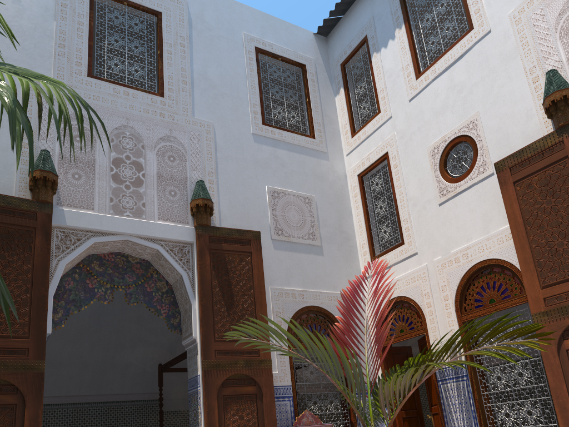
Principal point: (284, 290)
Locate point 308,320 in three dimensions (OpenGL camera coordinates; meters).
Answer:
(0.22, -0.27, -4.43)

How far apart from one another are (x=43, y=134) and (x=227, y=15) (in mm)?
2505

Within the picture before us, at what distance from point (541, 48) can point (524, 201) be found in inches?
43.2

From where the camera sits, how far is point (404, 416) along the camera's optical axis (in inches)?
175

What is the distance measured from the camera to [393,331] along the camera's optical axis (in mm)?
4505

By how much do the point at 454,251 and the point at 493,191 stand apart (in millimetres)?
547

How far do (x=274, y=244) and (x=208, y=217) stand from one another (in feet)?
2.27

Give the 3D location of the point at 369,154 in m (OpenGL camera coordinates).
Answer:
(0.86, 1.38, -4.94)

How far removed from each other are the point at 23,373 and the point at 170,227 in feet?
5.10

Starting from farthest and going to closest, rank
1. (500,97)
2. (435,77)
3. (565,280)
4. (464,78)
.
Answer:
1. (435,77)
2. (464,78)
3. (500,97)
4. (565,280)

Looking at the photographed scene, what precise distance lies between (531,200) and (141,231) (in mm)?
2848

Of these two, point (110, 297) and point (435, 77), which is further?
point (435, 77)

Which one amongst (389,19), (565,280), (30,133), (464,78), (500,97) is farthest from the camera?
(389,19)

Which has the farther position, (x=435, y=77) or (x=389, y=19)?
(x=389, y=19)

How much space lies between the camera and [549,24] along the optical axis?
3.36 meters

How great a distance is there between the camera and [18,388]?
3021 millimetres

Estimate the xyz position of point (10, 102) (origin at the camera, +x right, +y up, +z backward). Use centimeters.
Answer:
(-117, 81, -208)

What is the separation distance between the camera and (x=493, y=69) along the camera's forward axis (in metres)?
3.73

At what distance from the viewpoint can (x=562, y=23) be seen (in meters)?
3.28

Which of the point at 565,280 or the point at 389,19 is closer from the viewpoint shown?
the point at 565,280

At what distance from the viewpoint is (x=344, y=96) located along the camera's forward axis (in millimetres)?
5379

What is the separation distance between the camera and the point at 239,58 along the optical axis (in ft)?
16.3

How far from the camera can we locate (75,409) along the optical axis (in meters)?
5.74
